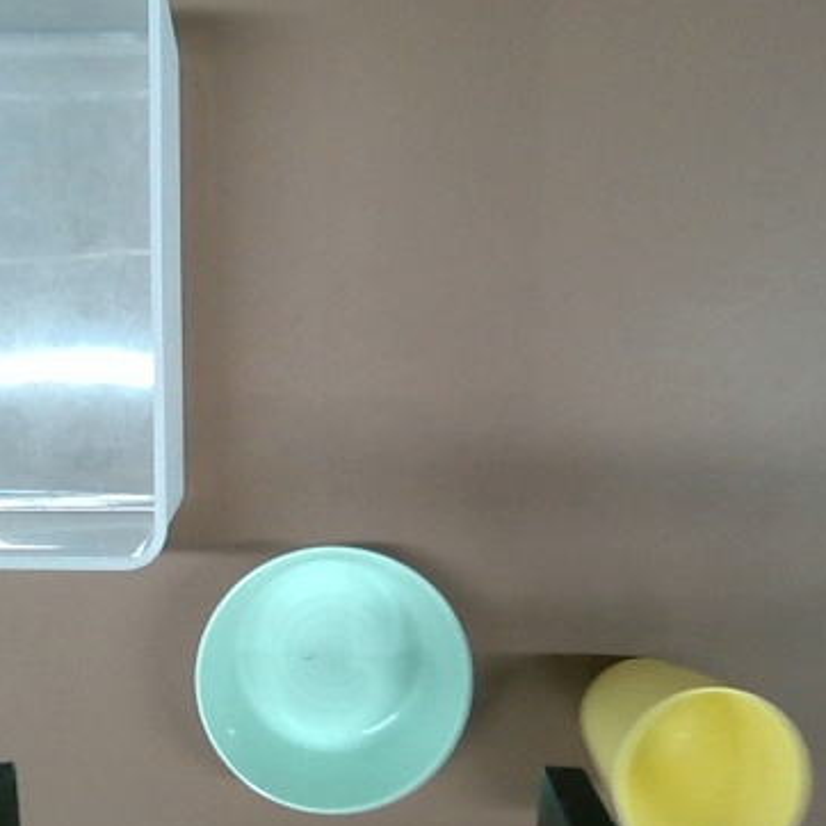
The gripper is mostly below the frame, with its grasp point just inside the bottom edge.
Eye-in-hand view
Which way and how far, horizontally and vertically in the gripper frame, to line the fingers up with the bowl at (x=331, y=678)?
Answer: Right 0.4 inches; down 2.1 inches
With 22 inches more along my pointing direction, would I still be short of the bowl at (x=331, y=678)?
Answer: No
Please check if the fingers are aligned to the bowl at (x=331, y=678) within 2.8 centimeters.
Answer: No
